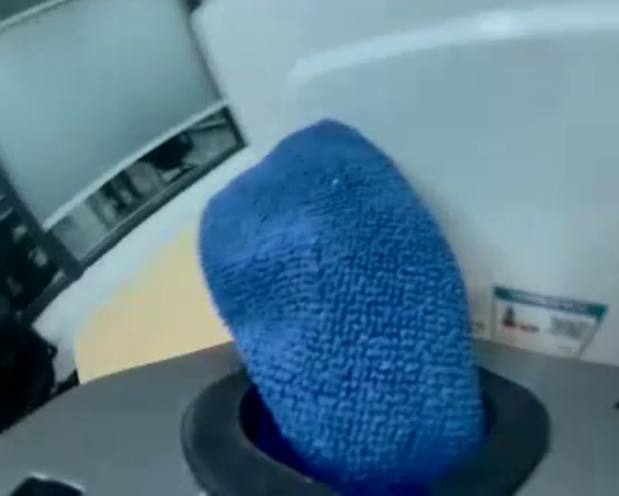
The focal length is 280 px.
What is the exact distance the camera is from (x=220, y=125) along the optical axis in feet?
7.574

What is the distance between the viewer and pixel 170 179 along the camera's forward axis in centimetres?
217.5

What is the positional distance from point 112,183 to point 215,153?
869mm

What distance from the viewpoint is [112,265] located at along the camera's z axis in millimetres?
1780

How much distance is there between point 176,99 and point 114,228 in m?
1.081

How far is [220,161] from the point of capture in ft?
7.867

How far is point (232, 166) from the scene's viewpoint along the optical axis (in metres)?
2.308

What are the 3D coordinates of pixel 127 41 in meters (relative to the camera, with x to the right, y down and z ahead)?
(-1.402, -1.390, 1.565)

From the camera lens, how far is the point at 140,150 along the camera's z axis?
1.907 metres

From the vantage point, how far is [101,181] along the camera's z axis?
1784 mm

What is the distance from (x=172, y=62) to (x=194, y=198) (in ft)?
3.568

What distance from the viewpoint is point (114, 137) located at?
1758 millimetres

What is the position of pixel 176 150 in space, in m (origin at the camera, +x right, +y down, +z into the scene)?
(-1.100, -0.744, 2.125)

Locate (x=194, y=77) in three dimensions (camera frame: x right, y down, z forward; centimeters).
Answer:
(-98.5, -132.6, 197.5)

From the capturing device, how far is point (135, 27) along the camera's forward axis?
5.085 ft
